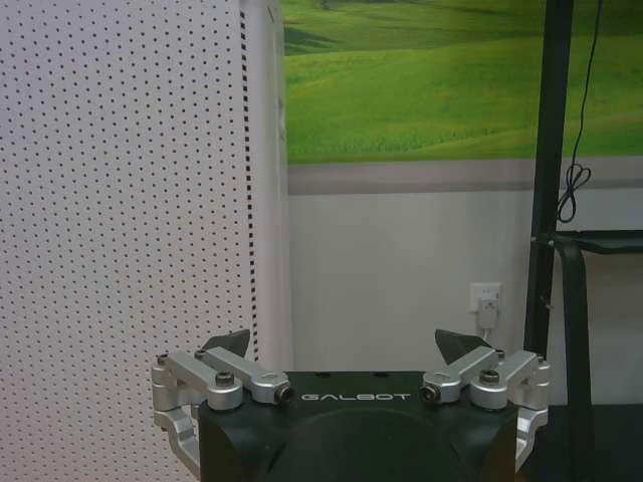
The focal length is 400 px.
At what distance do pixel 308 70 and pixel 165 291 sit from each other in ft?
2.344

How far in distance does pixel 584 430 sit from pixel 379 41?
1013 mm

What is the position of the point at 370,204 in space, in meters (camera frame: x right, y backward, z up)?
(0.128, -1.079, 0.117)

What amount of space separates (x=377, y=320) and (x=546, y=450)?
0.501m

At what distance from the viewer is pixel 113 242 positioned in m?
0.584

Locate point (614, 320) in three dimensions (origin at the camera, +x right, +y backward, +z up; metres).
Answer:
(0.817, -1.100, -0.206)

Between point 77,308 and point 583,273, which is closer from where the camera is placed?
point 77,308

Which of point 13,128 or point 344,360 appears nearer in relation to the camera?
point 13,128

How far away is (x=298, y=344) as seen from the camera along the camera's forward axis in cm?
115.3

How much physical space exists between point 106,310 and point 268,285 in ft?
0.819

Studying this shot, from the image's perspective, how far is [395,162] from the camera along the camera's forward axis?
1058 millimetres

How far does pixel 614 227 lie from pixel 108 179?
1.203 meters

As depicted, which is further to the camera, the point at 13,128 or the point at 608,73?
the point at 608,73

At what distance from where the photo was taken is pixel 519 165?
104.5 centimetres

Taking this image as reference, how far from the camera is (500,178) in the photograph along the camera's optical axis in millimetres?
1053

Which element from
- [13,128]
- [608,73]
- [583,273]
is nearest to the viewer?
[13,128]

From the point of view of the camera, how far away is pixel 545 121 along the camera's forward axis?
0.902 metres

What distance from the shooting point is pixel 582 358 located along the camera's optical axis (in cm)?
82.1

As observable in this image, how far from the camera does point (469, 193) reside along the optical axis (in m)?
1.063

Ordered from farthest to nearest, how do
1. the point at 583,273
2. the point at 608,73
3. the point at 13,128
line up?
the point at 608,73, the point at 583,273, the point at 13,128

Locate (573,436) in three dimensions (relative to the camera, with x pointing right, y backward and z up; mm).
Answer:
(520, -817, -394)

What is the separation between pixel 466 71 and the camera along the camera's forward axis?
1.013 metres

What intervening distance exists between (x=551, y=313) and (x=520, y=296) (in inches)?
3.88
